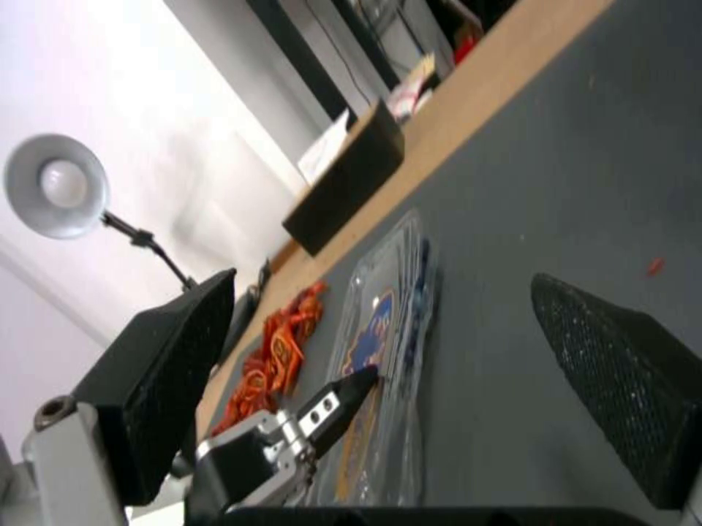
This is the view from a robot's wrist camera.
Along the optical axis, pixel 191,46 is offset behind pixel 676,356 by 24 inches.
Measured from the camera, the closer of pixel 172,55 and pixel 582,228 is pixel 582,228.
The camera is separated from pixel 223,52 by 29 inches.
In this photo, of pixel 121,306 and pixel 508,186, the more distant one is pixel 121,306.
